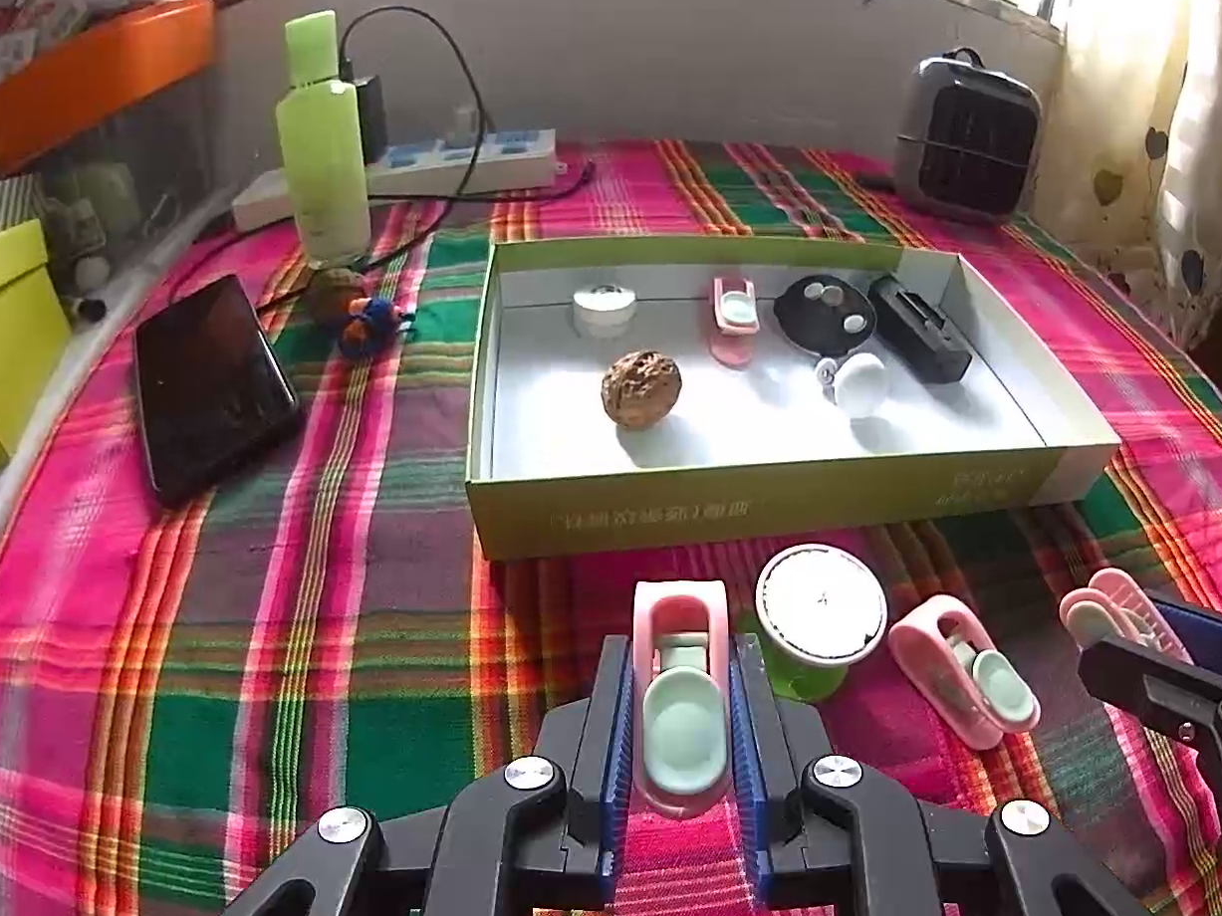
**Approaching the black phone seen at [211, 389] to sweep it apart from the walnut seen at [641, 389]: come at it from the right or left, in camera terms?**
Right

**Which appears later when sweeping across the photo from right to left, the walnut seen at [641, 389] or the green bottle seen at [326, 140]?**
The green bottle

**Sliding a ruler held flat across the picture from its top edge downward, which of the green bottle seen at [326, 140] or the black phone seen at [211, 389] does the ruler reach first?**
The green bottle

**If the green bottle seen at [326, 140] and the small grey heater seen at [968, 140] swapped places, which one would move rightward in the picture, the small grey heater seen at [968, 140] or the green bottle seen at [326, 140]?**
The green bottle

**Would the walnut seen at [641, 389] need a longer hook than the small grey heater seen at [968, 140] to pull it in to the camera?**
No

